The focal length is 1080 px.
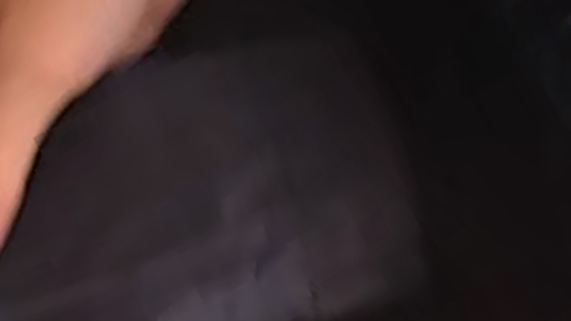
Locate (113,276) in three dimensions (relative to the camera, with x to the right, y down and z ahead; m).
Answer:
(-0.045, 0.030, 0.283)

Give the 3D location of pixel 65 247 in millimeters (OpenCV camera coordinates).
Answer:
(-58, 23, 283)

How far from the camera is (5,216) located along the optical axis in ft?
0.898

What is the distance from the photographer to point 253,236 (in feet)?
0.960

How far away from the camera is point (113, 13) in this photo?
0.920 ft

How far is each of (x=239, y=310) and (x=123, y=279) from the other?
33 millimetres

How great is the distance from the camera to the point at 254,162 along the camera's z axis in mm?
292

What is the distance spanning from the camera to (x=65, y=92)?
275 millimetres

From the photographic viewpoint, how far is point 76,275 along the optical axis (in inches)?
11.10

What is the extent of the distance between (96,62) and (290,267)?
0.076 metres

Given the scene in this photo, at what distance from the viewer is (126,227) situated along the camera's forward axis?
0.940 ft

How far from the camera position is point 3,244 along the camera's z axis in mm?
277

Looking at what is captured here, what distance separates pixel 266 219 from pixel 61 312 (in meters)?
0.059

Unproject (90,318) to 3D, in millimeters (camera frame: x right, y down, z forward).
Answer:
(-51, 41, 280)

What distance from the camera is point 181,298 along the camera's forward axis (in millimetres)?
289

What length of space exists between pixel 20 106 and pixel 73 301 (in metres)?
0.052

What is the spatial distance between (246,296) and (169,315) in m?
0.022
